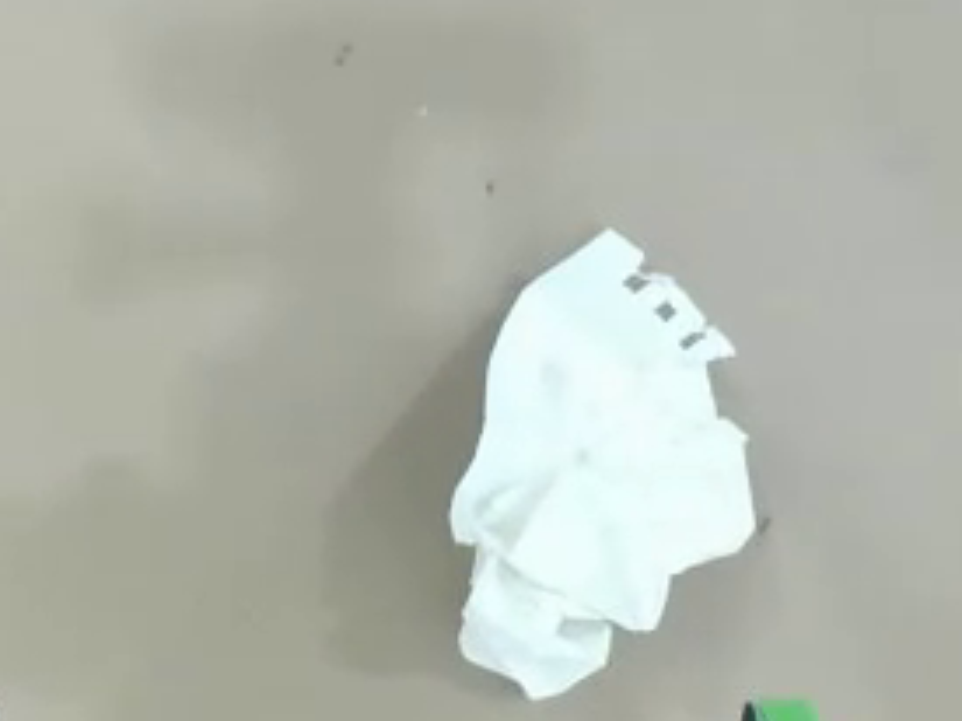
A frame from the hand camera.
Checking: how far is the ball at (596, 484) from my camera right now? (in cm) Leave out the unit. 23
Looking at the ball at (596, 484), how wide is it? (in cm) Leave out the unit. 6
